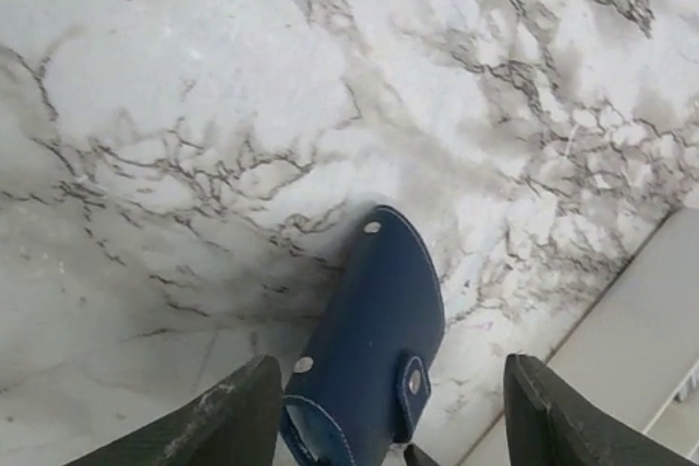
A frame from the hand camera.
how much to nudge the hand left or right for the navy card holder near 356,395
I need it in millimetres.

17 millimetres to the left

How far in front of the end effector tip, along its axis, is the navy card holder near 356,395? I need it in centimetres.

3.5 centimetres

